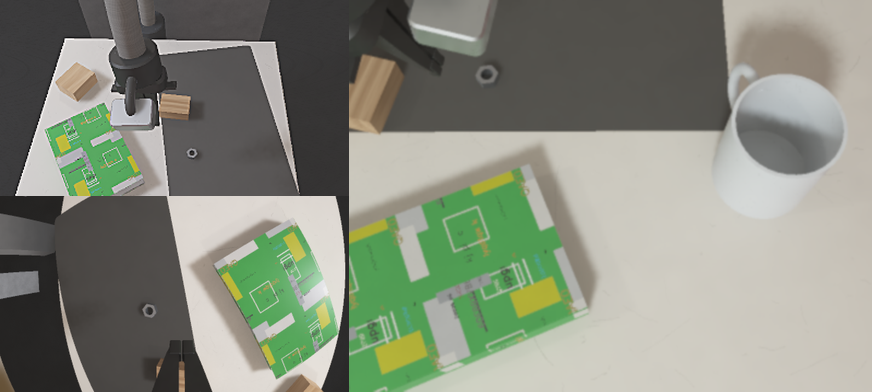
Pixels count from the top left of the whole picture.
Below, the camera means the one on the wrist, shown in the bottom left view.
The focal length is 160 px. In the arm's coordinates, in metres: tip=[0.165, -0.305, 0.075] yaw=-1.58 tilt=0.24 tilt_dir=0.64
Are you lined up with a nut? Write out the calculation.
Nut: pixel (146, 311)
Spot straight below the gripper: (194, 308)
Offset right in the picture ≈ -0.072 m
Offset up in the picture ≈ -0.006 m
Picture right, in the arm's axes = (cos(yaw), sin(yaw)) = (cos(-1.58), sin(-1.58)) = (-0.009, -1.000)
Picture up, in the arm's axes = (-sin(yaw), cos(yaw)) = (1.000, -0.009)
Move = offset right × picture right + offset up × picture up = -0.072 × (-0.009, -1.000) + (-0.006) × (1.000, -0.009) = (-0.005, 0.072) m
New position = tip + move = (0.165, -0.305) + (-0.005, 0.072) = (0.160, -0.233) m
Distance to move = √((-0.005)² + 0.072²) = 0.072 m
Lined up (within 0.02 m)? 0.072 ≥ 0.02, so no
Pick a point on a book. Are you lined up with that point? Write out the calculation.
Book: pixel (281, 296)
Spot straight below the gripper: (194, 308)
Offset right in the picture ≈ 0.119 m
Offset up in the picture ≈ 0.025 m
Picture right, in the arm's axes = (cos(yaw), sin(yaw)) = (cos(-1.58), sin(-1.58)) = (-0.009, -1.000)
Picture up, in the arm's axes = (-sin(yaw), cos(yaw)) = (1.000, -0.009)
Move = offset right × picture right + offset up × picture up = 0.119 × (-0.009, -1.000) + 0.025 × (1.000, -0.009) = (0.024, -0.119) m
New position = tip + move = (0.165, -0.305) + (0.024, -0.119) = (0.189, -0.424) m
Distance to move = √(0.024² + (-0.119)²) = 0.121 m
Lined up (within 0.02 m)? 0.121 ≥ 0.02, so no
